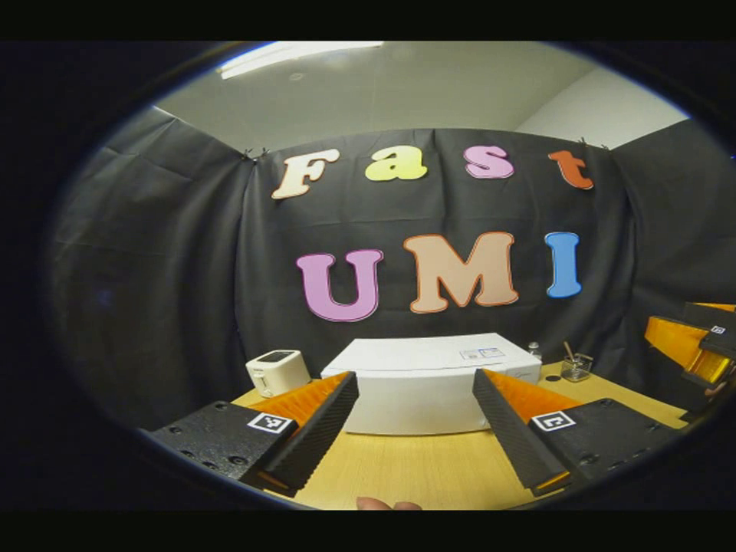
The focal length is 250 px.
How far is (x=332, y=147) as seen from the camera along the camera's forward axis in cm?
81.2

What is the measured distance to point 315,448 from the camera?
8.1cm

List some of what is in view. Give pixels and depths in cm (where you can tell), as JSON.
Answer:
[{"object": "small glass jar", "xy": [533, 349]}, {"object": "wooden table", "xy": [411, 471]}, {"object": "small white toaster", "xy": [277, 371], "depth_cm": 62.8}, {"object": "white microwave oven", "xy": [430, 383], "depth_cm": 41.1}]

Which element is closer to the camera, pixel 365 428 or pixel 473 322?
pixel 365 428

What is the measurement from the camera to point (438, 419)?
411mm

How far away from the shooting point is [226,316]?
2.779 feet

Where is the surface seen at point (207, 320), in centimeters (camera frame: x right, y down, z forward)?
(-62.1, 18.0, 77.4)

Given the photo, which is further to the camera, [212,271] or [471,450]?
[212,271]

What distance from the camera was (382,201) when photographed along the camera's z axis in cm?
77.0

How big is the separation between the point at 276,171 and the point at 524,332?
45.14 inches

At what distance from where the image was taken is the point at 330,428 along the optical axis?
0.332ft

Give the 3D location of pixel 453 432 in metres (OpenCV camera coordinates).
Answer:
(0.170, 0.394, 0.410)

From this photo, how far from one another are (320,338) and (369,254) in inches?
14.18

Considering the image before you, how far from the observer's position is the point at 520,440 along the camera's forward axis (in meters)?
0.059

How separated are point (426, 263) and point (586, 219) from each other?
0.666 meters

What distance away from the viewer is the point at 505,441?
0.073 meters

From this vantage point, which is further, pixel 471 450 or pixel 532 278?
pixel 532 278

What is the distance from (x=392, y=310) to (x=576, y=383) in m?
0.680
